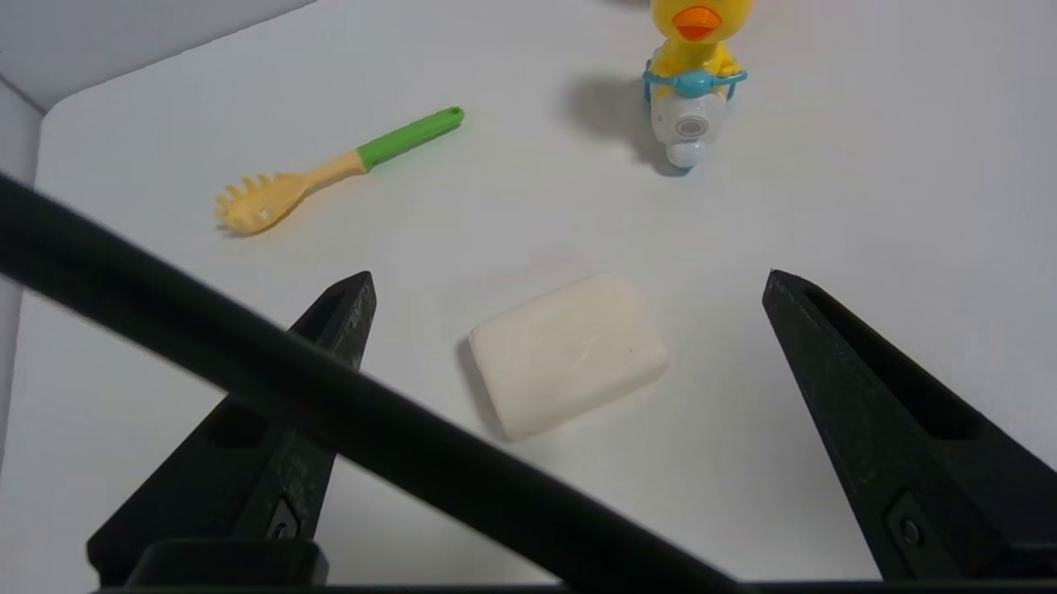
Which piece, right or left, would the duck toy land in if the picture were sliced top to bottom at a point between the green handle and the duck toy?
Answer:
right
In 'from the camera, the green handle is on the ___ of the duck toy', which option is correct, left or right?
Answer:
left
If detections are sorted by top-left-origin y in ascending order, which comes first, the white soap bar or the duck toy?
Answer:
the duck toy
